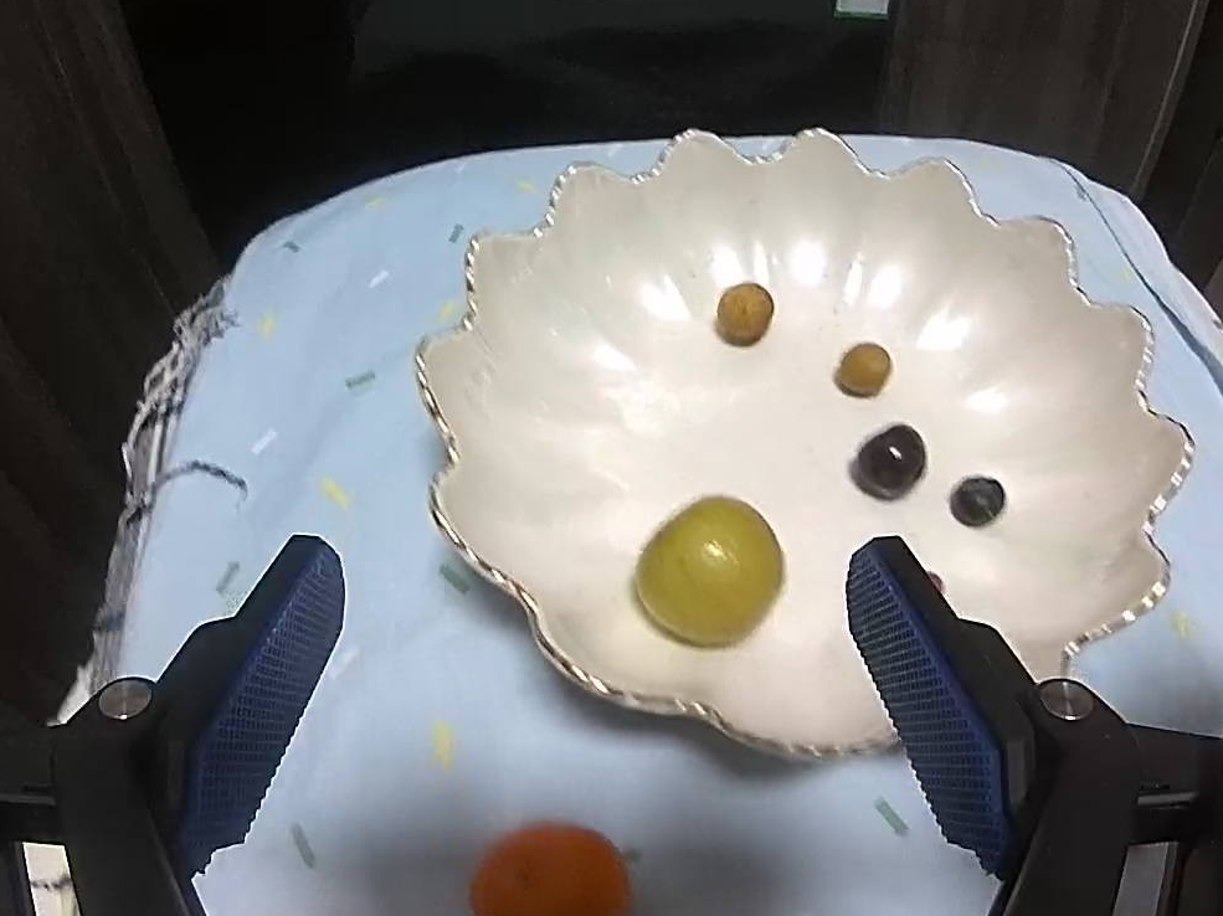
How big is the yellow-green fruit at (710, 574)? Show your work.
Real span ~ 4.8 cm
Endpoints: (662, 634), (759, 515)
Apparent span = sqrt((759 - 662)**2 + (634 - 515)**2) = 154 px
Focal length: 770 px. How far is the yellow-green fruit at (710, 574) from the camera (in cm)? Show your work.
Distance from the camera = focal length * real span / apparent span = 770 * 4.8 / 154 = 24.0 cm
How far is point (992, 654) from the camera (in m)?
0.078
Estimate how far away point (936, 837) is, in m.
0.192
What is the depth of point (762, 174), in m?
0.352
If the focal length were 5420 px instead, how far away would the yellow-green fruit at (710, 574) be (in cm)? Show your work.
Distance from the camera = focal length * real span / apparent span = 5420 * 4.8 / 154 = 168.9 cm
